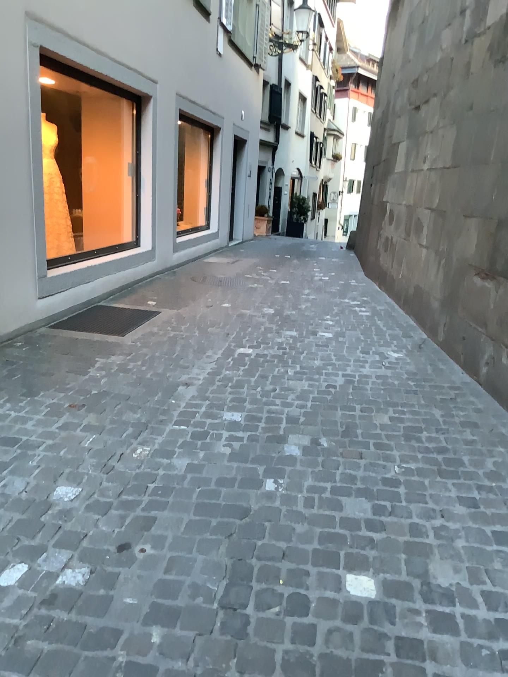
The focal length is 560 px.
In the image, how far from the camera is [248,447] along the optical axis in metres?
2.68

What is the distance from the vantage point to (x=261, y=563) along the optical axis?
185cm

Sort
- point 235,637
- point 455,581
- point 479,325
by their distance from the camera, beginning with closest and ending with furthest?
point 235,637, point 455,581, point 479,325

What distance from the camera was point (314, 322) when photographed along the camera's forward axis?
4.95 meters

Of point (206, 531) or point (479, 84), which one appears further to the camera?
point (479, 84)

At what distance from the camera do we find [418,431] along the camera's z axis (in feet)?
9.37

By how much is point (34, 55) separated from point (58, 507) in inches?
132

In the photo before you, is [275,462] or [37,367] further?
[37,367]

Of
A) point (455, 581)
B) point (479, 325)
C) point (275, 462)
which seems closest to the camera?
point (455, 581)

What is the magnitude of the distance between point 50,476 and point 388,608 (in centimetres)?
143

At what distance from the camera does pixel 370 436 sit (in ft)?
9.17

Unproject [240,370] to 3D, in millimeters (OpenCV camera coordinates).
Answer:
(-80, 258, 3697)

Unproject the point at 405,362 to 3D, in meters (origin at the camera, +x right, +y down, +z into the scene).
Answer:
(1.05, 0.22, 3.89)

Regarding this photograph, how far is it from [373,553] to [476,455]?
949 mm

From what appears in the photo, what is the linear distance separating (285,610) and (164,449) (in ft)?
3.71

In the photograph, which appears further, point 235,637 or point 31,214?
point 31,214

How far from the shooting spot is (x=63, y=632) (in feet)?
5.16

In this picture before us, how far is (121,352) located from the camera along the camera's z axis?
3955mm

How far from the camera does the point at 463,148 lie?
425 cm

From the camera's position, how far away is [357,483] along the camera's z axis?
2.35m

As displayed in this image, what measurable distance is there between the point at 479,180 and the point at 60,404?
3.14 m

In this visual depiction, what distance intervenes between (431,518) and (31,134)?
350 centimetres

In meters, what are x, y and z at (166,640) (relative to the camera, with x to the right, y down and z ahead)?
(-0.24, 0.85, 1.55)
